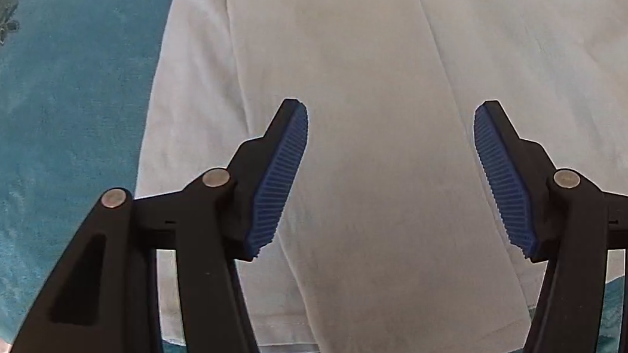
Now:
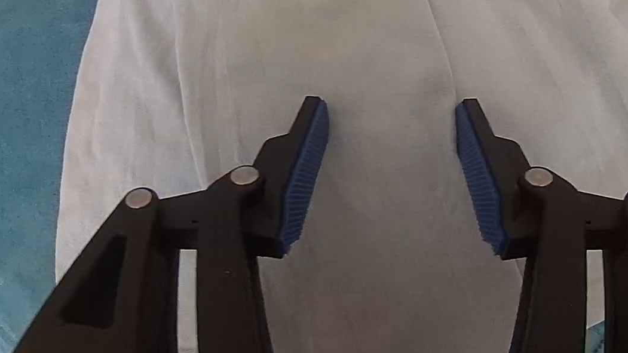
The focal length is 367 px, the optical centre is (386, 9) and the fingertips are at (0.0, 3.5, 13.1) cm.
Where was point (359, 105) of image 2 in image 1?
[381, 126]
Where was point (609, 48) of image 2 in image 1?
[581, 77]
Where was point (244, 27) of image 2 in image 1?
[293, 66]
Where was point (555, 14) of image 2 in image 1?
[536, 51]
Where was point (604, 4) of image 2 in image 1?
[578, 41]
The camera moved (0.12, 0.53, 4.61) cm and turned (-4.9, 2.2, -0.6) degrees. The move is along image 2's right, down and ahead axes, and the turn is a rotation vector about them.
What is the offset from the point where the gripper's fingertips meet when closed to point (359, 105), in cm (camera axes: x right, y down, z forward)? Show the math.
In image 1: (381, 126)
Lens distortion: too large to triangulate
Estimated depth ≈ 12.1 cm
Right of the camera = (x - centre x) · depth / focal length = (359 - 386) · 12.1 / 367 = -0.9 cm
Down from the camera = (y - centre y) · depth / focal length = (105 - 9) · 12.1 / 367 = 3.2 cm
Offset = (right, down, depth) - fingertips = (-0.9, 3.2, 12.1) - (0.0, 3.5, 13.1) = (-0.9, -0.3, -1.0) cm
Would the fingertips close on that exact spot? yes
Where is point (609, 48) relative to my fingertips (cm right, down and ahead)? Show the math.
In image 1: (581, 77)
Lens distortion: too large to triangulate
Estimated depth ≈ 13.7 cm
Right of the camera ≈ 9.6 cm
Down from the camera ≈ 1.7 cm
Offset = (right, down, depth) - fingertips = (9.6, 1.7, 13.7) - (0.0, 3.5, 13.1) = (9.6, -1.8, 0.6) cm
Would the fingertips close on that exact spot? no
